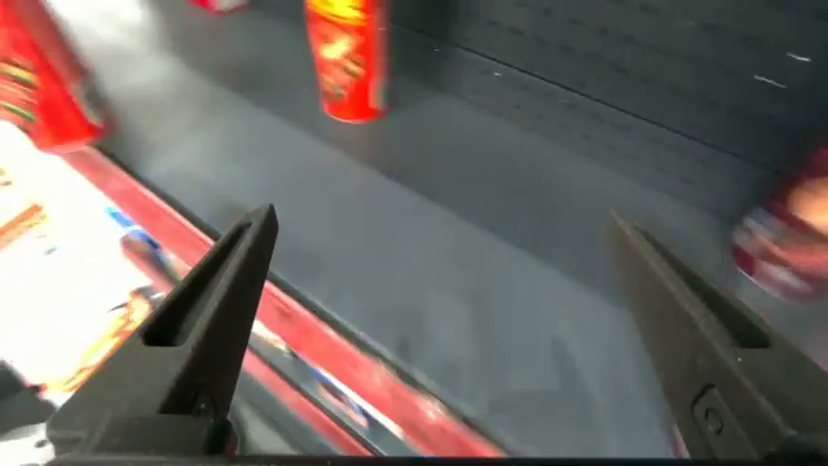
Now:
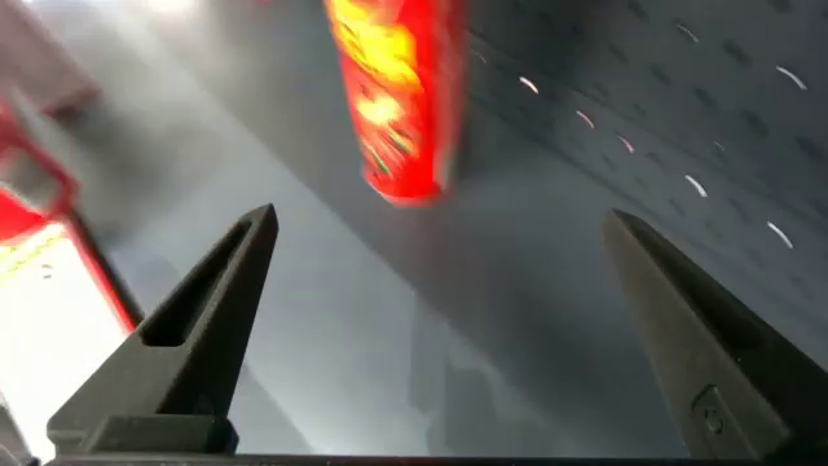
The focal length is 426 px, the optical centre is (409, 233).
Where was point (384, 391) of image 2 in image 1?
[350, 216]
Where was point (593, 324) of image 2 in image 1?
[481, 166]
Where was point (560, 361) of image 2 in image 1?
[463, 187]
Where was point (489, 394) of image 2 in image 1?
[420, 208]
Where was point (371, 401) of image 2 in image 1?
[342, 222]
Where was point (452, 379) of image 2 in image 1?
[395, 204]
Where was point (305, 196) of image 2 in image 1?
[271, 117]
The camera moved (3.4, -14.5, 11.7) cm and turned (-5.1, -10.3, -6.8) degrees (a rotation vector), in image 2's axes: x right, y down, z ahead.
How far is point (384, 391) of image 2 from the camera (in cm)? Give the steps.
Same point in image 1: (350, 216)
Lens distortion: small
With the camera's turn undone = (350, 216) rotated by (5.1, 10.3, 6.8) degrees = (431, 176)
Disparity in y = 176 − 391 = -215 px
Pixels from centre = 176 − 233 = -57 px
Depth = (focal length × move down − pixels from centre × move ahead) / disparity = (426 × (-14.5) − (-57) × 11.7) / (-215) = (-6177 − (-666.9)) / (-215) = -5510.1 / (-215) = 25.6 cm
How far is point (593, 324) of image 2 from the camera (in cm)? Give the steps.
Same point in image 1: (481, 166)
Lens distortion: small
With the camera's turn undone = (481, 166) rotated by (5.1, 10.3, 6.8) degrees = (576, 136)
Disparity in y = 136 − 324 = -188 px
Pixels from centre = 136 − 233 = -97 px
Depth = (focal length × move down − pixels from centre × move ahead) / disparity = (426 × (-14.5) − (-97) × 11.7) / (-188) = (-6177 − (-1134.9)) / (-188) = -5042.1 / (-188) = 26.8 cm
